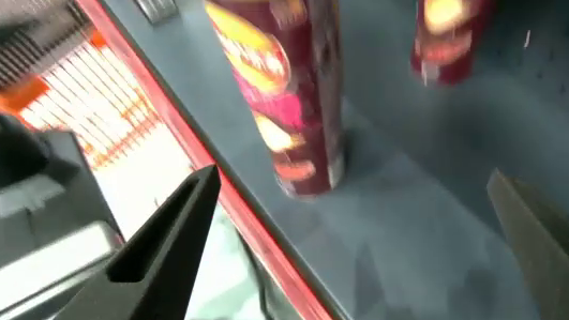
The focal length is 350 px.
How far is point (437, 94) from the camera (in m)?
0.373
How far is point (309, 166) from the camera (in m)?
0.269
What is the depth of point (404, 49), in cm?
40.7
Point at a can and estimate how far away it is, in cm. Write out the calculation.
Pixel: (451, 15)
Edges: (415, 35), (477, 42)
Span in the image = √((477 − 415)² + (42 − 35)²) = 62 px
Real span ≈ 6.0 cm
Depth = focal length × real span ÷ span in the image = 350 × 6.0 ÷ 62 = 33.9 cm
